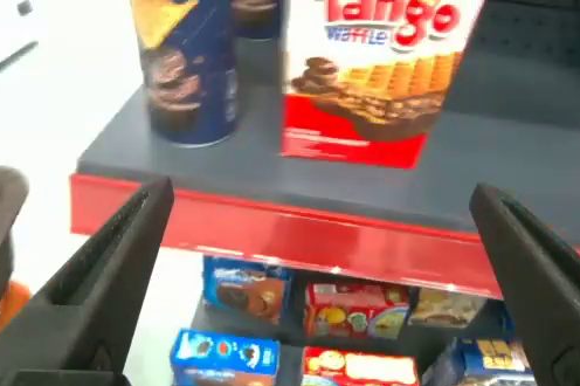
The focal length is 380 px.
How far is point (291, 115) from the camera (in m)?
0.248
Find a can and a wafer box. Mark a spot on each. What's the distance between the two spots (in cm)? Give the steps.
Can: pixel (183, 27), depth ≈ 21.3 cm
Wafer box: pixel (373, 56), depth ≈ 21.5 cm
Difference in the image plane ≈ 10.8 cm
Depth difference = 21.5 - 21.3 = 0.2 cm
Distance = √(difference in the image plane² + depth difference²) = √(10.8² + 0.2²) = 10.8 cm
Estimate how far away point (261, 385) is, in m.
0.499
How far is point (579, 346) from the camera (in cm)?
7.8
